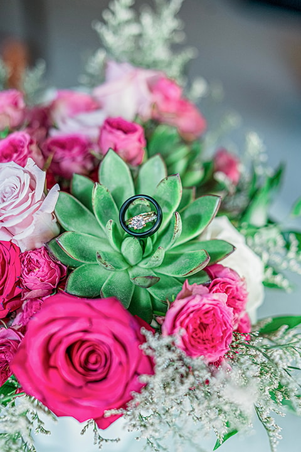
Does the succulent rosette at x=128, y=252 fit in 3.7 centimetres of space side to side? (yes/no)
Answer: No
